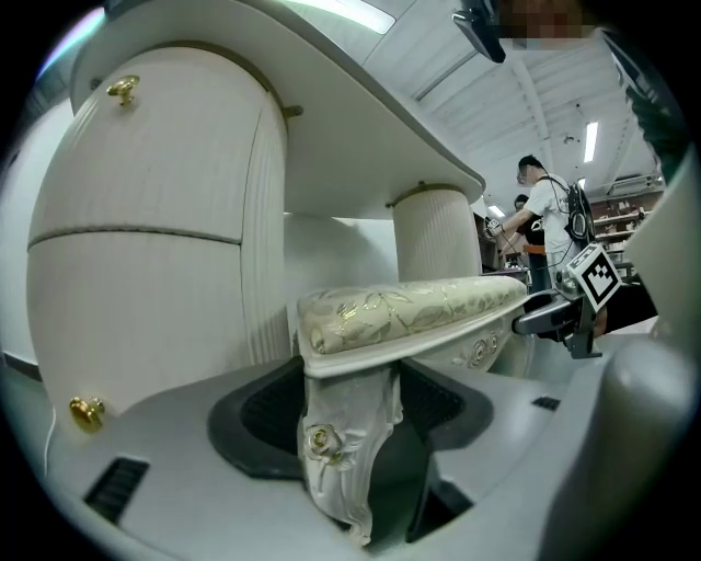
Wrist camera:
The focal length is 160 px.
- the spot at 315,196 camera depth (cm): 52
- the spot at 318,249 camera depth (cm): 69
- the spot at 356,252 camera depth (cm): 79
- the spot at 474,205 camera depth (cm): 160
- the spot at 405,244 camera depth (cm): 54
- the spot at 423,181 camera depth (cm): 45
- camera-to-spot at 426,219 distance (cm): 48
